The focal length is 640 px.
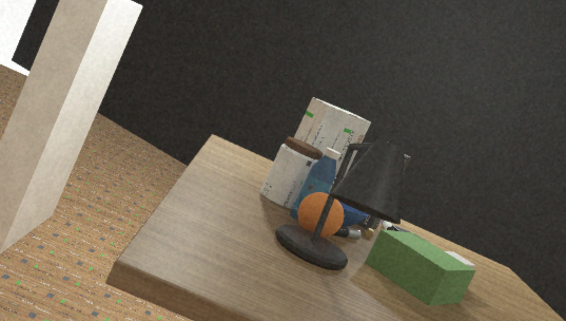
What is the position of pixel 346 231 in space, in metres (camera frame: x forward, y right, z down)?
(1.241, 0.123, 0.138)

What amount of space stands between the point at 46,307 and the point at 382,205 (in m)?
1.84

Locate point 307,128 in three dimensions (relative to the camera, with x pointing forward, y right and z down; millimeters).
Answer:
(1396, 53, -70)

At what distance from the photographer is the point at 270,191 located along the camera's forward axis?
1258 mm

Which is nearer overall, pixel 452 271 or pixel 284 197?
pixel 452 271

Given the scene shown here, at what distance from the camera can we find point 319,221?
3.481ft

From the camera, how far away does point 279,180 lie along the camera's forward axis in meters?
1.25

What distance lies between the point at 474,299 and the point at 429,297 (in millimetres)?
232

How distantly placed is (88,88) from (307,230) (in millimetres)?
1787

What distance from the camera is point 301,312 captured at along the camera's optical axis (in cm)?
79.6

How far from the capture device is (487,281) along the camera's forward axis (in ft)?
4.81

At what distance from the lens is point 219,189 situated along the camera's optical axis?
46.61 inches

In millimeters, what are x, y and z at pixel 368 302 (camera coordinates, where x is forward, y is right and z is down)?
(944, 126, 208)

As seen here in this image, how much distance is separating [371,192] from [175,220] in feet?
0.96

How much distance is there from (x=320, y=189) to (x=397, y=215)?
0.41 metres

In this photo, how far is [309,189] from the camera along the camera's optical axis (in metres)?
1.21

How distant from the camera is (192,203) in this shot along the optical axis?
102.6 centimetres

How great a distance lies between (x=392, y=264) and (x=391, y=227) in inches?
13.82

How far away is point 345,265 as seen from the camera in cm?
103.2
